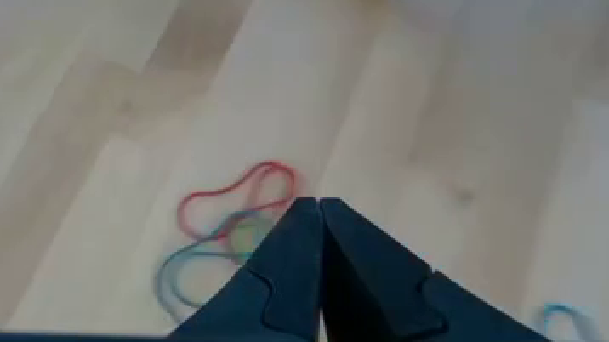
1. Could you work out the distance between the spot at pixel 463,14 and the spot at pixel 574,203? Use mm. Return JSON.
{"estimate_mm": 150}
2. What's the depth to the spot at pixel 574,203? Use mm. Return JSON.
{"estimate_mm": 378}
3. I need to know if the spot at pixel 393,177 is closer than 900 mm to the camera. Return JSON.
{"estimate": true}
4. How far apart are the spot at pixel 582,128 and the spot at pixel 347,179 in real space, point to point? Use mm. Return JSON.
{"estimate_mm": 167}
5. Give the 3D distance separating the spot at pixel 126,82 and the spot at pixel 393,177. Use mm. Return JSON.
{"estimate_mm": 191}
